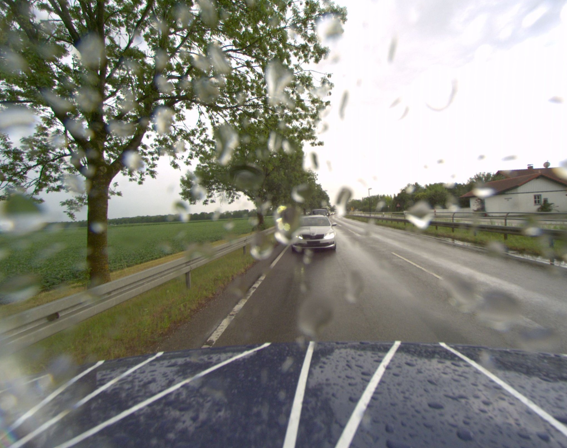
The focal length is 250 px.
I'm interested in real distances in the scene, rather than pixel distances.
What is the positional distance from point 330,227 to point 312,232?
1769 millimetres

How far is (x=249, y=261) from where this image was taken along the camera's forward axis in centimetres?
878

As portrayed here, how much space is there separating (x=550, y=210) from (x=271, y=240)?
3215cm

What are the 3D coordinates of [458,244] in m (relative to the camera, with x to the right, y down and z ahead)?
(8.32, 0.96, 11.10)

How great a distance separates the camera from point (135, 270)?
14648 mm

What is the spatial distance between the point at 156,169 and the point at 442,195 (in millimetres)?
39874

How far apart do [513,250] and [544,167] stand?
46.7 m

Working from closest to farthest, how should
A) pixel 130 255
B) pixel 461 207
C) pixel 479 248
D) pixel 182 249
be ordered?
1. pixel 479 248
2. pixel 130 255
3. pixel 182 249
4. pixel 461 207

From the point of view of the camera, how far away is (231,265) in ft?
26.6

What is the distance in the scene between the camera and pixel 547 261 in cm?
653

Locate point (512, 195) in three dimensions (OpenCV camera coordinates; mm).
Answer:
(26554, -3236, 26263)

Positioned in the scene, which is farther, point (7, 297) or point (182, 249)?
point (182, 249)

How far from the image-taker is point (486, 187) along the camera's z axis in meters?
31.5

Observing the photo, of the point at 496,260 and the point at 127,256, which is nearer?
the point at 496,260

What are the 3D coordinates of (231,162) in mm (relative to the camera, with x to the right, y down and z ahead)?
(-4984, -6108, 25668)

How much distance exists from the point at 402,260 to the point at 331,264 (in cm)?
236

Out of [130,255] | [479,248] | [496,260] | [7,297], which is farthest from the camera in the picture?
[130,255]

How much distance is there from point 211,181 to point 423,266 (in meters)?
22.0

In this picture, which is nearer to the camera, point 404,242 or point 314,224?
point 314,224

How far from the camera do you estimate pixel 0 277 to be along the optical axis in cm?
1442

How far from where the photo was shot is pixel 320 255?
961 centimetres

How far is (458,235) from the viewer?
43.4 ft

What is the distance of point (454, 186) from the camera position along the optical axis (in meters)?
59.2
